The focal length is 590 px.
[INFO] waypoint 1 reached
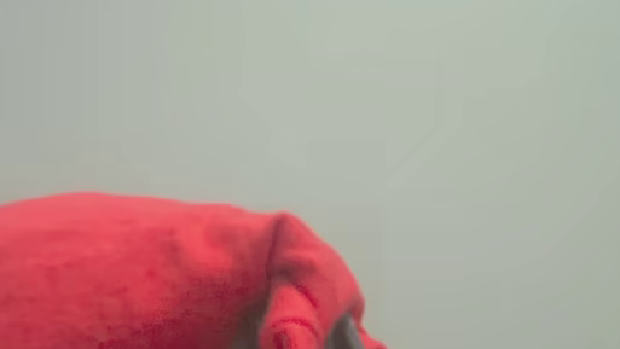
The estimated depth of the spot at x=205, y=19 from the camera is 57.0cm.
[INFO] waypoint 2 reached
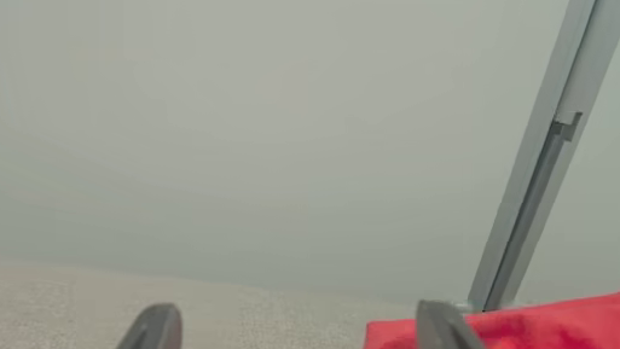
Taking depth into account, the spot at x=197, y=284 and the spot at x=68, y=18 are 31.3cm apart.
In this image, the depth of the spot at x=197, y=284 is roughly 43.9cm.
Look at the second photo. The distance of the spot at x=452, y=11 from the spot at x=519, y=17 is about 7.5cm.
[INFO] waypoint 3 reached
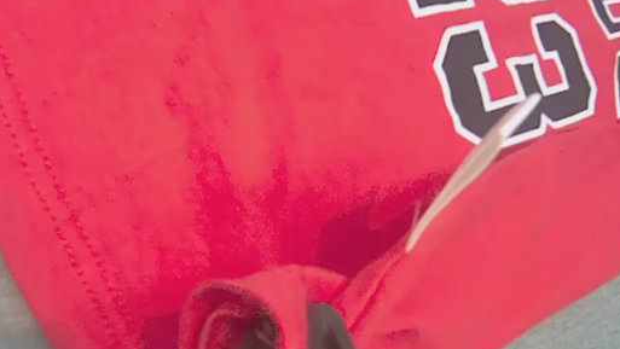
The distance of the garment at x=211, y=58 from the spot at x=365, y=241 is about 6.6cm.
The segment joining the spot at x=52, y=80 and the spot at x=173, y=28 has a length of 3.5cm.
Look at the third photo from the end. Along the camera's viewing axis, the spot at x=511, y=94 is 56.5cm out.
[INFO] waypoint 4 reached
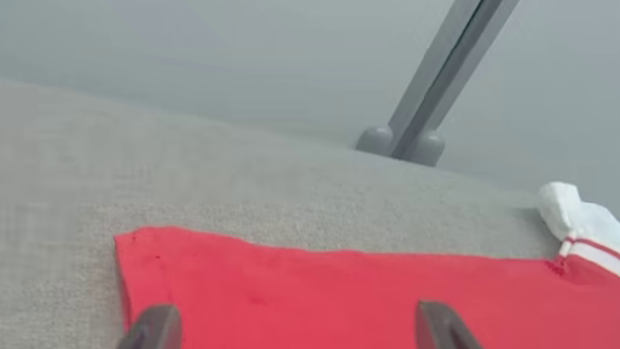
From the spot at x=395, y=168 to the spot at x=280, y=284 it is 16.7cm.
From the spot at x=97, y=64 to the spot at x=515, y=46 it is 43.7cm.
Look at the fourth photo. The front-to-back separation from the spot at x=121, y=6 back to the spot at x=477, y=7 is 9.3cm.
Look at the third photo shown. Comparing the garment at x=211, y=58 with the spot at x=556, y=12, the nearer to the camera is the garment at x=211, y=58.
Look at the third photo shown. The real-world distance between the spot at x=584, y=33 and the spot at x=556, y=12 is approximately 1.6cm.
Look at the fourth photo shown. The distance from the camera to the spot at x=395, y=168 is 40.4cm.
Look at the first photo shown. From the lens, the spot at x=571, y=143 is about 56.3cm away.
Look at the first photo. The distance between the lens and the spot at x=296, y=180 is 56.6cm.
